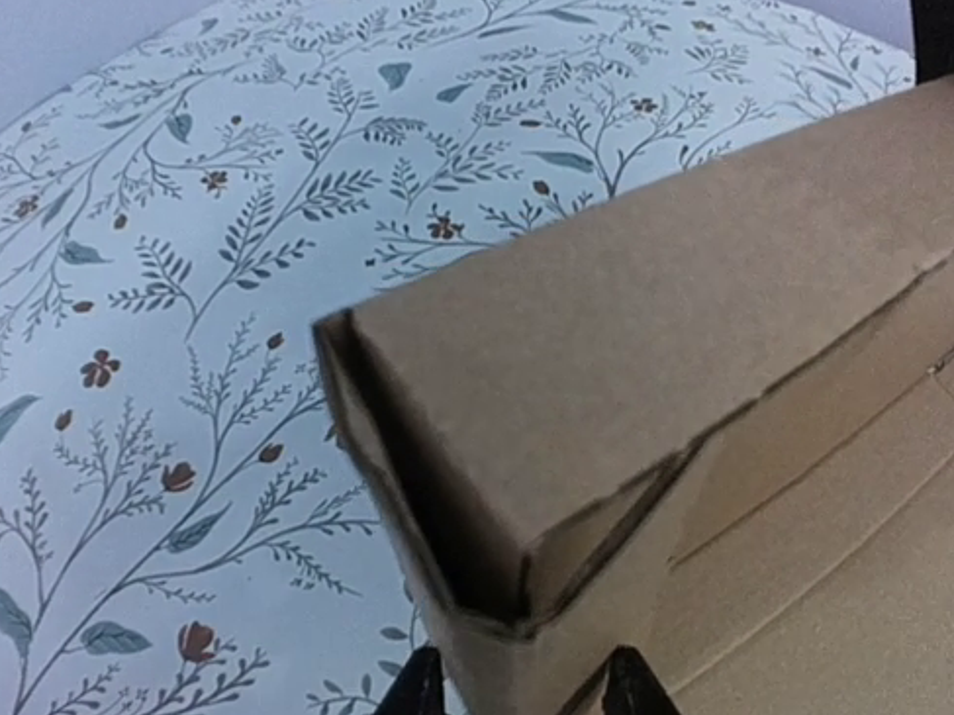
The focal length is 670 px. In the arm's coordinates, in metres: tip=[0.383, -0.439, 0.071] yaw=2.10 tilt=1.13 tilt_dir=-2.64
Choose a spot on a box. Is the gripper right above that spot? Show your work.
Box: pixel (727, 326)
Spot straight below the gripper: (527, 680)
Gap right in the picture ≈ 0.014 m
Gap up in the picture ≈ 0.016 m
Picture right, in the arm's axes = (cos(yaw), sin(yaw)) = (cos(2.10), sin(2.10)) = (-0.505, 0.863)
Picture up, in the arm's axes = (-sin(yaw), cos(yaw)) = (-0.863, -0.505)
Move = gap right · picture right + gap up · picture up = 0.014 · (-0.505, 0.863) + 0.016 · (-0.863, -0.505) = (-0.021, 0.004) m
Target = tip + move = (0.383, -0.439) + (-0.021, 0.004) = (0.362, -0.435) m
Distance to move = √((-0.021)² + 0.004²) = 0.021 m
Lined up (within 0.02 m)? 0.021 ≥ 0.02, so no
